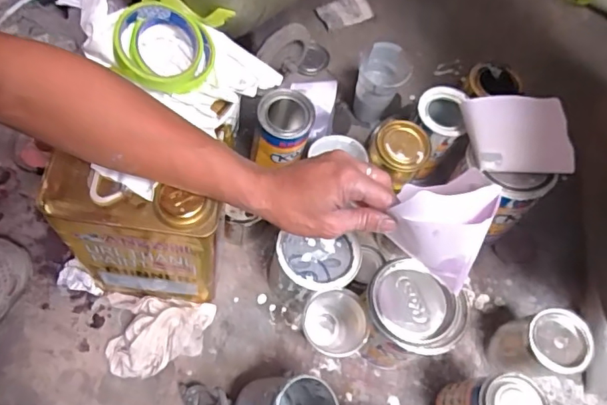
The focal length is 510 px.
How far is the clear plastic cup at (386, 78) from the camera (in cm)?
77.2
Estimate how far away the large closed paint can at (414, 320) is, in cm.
61.5
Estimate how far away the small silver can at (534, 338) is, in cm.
62.7
